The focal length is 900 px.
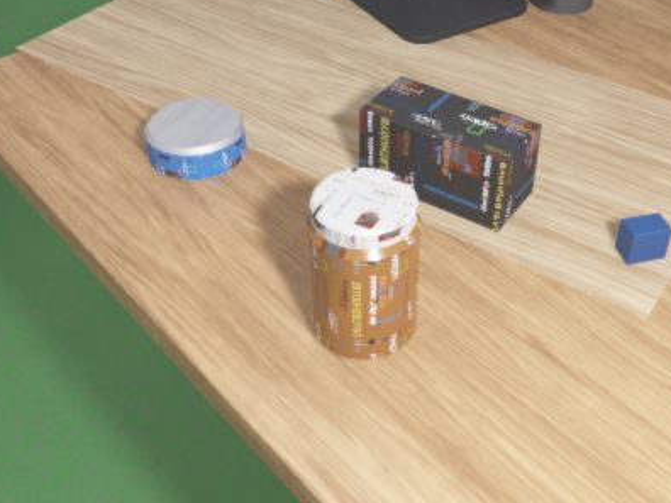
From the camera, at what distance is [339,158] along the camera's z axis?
0.806 meters

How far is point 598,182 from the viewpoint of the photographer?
772 millimetres

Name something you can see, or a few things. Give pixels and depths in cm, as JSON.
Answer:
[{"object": "block", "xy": [643, 237], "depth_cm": 67.5}, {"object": "box", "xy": [451, 149], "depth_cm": 70.3}, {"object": "can", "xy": [195, 139], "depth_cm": 77.0}]

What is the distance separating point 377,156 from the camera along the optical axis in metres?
0.757

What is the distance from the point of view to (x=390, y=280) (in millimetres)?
577

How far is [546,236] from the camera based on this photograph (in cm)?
72.0

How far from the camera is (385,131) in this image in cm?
73.4

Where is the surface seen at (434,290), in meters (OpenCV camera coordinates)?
(0.075, 0.029, 0.678)

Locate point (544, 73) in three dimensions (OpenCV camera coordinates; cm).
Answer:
(21.5, -18.3, 90.9)

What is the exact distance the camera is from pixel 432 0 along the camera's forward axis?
101.4 centimetres

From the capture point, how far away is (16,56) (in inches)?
37.40
